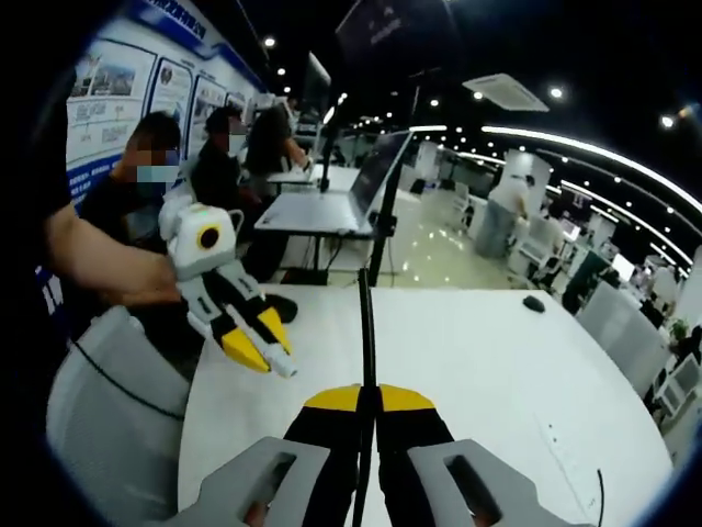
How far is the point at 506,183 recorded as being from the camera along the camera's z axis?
2.850 metres

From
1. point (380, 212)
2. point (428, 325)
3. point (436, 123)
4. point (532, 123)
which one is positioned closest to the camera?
point (428, 325)

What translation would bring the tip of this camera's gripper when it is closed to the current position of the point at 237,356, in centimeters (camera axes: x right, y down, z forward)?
(-11.3, 1.2, 5.0)

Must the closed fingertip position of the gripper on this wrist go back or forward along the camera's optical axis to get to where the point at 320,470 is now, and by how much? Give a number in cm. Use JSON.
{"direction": "back", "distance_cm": 8.2}

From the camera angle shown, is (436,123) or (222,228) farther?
(436,123)

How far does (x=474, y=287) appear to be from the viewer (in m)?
2.542

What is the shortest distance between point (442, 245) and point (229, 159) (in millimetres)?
3231

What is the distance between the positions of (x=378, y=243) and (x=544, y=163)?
659.3 cm

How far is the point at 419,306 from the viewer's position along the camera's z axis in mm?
567

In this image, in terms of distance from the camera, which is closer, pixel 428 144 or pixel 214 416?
pixel 214 416

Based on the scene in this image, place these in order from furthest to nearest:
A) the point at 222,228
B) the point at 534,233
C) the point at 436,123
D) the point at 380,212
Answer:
the point at 436,123 > the point at 534,233 > the point at 380,212 > the point at 222,228

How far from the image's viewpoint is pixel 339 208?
66.4cm

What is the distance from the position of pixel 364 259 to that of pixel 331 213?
1700 millimetres

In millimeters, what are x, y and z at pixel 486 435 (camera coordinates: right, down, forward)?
(205, 264, 266)

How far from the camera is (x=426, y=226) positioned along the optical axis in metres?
4.253

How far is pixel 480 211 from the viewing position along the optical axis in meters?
3.763

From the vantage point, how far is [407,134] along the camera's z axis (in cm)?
43.3

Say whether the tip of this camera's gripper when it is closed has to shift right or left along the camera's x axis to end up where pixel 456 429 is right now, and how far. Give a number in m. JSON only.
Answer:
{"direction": "right", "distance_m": 0.147}

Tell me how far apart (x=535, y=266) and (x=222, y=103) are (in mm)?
4837

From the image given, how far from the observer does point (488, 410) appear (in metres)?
0.312

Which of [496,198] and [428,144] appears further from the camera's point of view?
[428,144]

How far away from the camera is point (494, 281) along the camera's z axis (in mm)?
2797

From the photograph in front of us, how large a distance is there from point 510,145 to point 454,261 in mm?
4481

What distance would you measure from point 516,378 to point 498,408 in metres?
0.110

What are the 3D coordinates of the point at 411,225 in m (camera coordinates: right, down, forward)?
(0.479, -0.434, 2.094)

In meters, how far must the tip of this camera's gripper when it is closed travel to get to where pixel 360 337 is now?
0.321

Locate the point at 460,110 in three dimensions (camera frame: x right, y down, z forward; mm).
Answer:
(2200, -3572, 3861)
